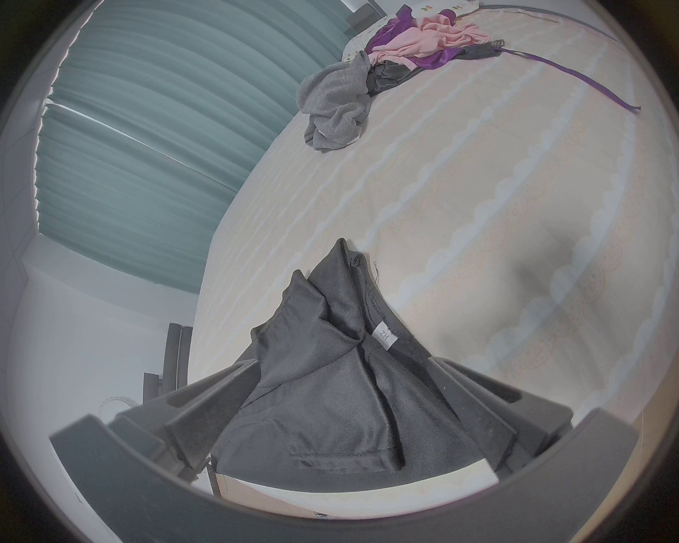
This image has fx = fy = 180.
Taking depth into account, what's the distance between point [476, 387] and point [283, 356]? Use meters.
Approximately 0.21 meters.

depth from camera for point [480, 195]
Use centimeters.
Somewhere near 12 centimeters.

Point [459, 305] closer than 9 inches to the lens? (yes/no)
yes

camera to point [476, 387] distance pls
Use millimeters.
53 millimeters or so.

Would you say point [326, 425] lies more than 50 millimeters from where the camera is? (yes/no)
yes

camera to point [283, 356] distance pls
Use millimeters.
The depth is 210 millimeters.

